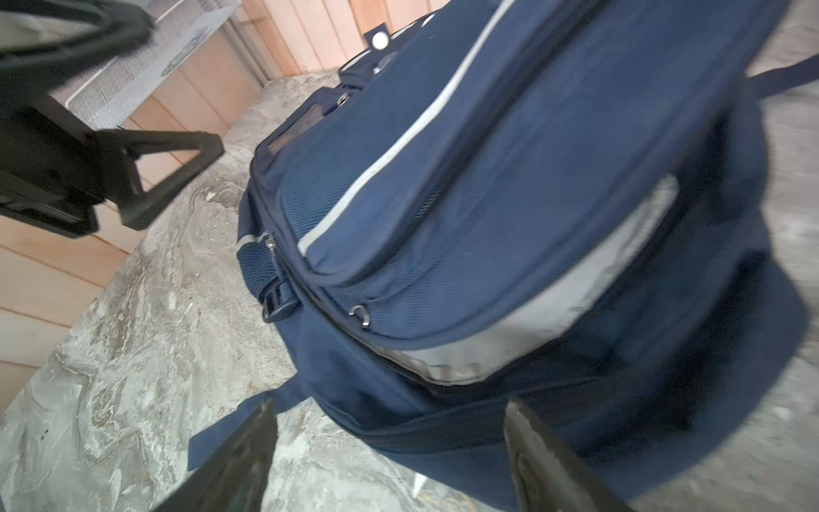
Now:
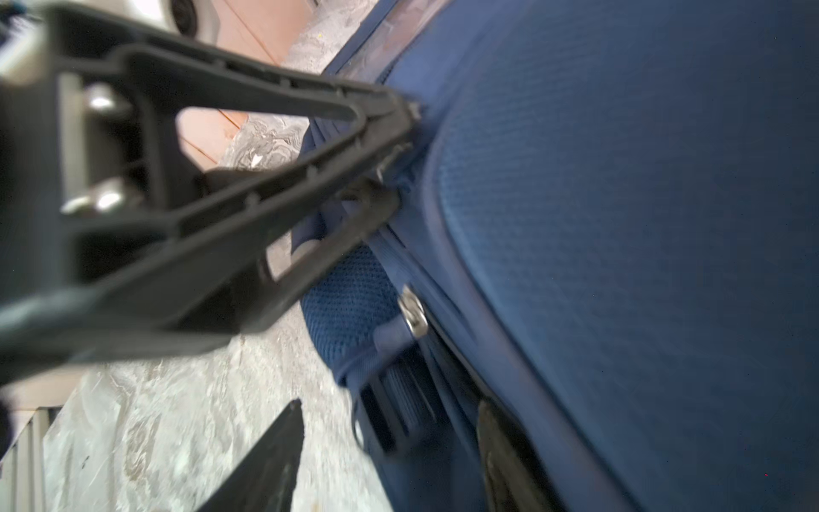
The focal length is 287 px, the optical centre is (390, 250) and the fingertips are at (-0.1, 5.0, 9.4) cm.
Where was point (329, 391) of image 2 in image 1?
[260, 326]
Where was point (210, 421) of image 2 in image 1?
[173, 367]
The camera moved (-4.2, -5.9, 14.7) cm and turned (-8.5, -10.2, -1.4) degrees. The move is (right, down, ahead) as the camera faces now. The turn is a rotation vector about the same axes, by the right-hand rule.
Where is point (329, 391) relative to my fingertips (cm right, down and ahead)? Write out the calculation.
Match in image 1: (260, 326)
Lens distortion: small
Corrected for the turn = (260, 326) rotated by (8.5, 10.2, 1.4) degrees = (319, 276)
Shift in y = 276 - 391 = -115 px
Pixels from centre = 276 - 250 = 26 px
Depth = (focal length * move down - pixels from centre * move ahead) / shift = (287 * (-5.9) - 26 * 14.7) / (-115) = (-1693.3 - 382.2) / (-115) = -2075.5 / (-115) = 18.0 cm
Right of the camera ≈ -3.8 cm
Down from the camera ≈ 8.3 cm
From the fingertips = (right, down, depth) - fingertips = (-3.8, 8.3, 18.0) - (-0.1, 5.0, 9.4) = (-3.7, 3.3, 8.6) cm
Between the fingers? no
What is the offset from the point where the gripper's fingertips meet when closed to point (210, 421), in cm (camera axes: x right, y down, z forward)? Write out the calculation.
Match in image 1: (173, 367)
Lens distortion: small
Corrected for the turn = (173, 367) rotated by (8.5, 10.2, 1.4) degrees = (250, 307)
Shift in y = 307 - 421 = -114 px
Pixels from centre = 307 - 250 = 57 px
Depth = (focal length * move down - pixels from centre * move ahead) / shift = (287 * (-5.9) - 57 * 14.7) / (-114) = (-1693.3 - 837.9) / (-114) = -2531.2 / (-114) = 22.2 cm
Right of the camera ≈ -13.8 cm
Down from the camera ≈ 12.4 cm
From the fingertips = (right, down, depth) - fingertips = (-13.8, 12.4, 22.2) - (-0.1, 5.0, 9.4) = (-13.7, 7.4, 12.8) cm
Between the fingers? no
